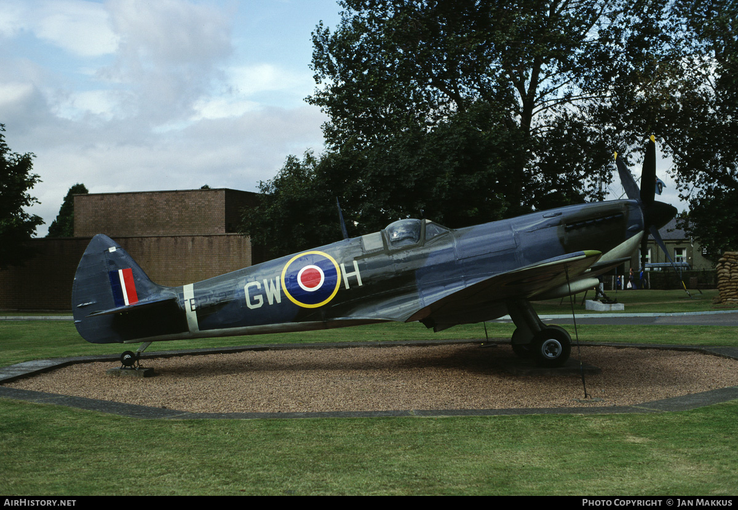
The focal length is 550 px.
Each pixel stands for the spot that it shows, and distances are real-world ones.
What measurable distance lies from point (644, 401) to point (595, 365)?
2.58 metres

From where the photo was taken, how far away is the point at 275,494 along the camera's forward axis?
12.8ft

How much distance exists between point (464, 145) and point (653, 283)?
41.4m

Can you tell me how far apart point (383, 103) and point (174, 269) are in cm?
1695

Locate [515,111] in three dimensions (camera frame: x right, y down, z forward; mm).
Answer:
(7177, -7042, 27016)

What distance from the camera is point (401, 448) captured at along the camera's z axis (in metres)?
5.02

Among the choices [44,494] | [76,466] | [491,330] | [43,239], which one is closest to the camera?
[44,494]

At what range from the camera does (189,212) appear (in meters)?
35.7

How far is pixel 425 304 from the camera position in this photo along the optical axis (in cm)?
895

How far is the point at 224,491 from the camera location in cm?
399

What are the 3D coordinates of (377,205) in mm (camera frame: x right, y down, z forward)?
(315, -1866, 20938)

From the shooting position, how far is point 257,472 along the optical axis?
4402mm

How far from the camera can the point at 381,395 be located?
7770 millimetres

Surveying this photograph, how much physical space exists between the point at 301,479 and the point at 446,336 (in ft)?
35.3

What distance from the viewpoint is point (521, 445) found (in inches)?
200

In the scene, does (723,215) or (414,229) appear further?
(723,215)

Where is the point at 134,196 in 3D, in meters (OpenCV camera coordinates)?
(-15.62, -3.89, 36.75)

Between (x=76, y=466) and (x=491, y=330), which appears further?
(x=491, y=330)

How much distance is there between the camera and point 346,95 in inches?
1020

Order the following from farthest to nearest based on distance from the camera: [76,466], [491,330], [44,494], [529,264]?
[491,330], [529,264], [76,466], [44,494]

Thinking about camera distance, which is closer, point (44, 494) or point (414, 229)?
point (44, 494)

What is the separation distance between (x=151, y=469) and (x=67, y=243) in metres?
35.1

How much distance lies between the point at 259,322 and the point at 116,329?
2525 mm
